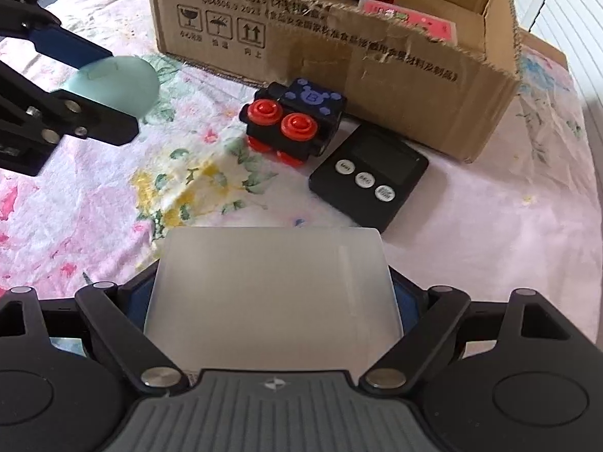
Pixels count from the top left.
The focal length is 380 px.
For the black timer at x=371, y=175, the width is 52mm.
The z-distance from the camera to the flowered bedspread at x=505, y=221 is 213mm.
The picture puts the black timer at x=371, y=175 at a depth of 219mm.
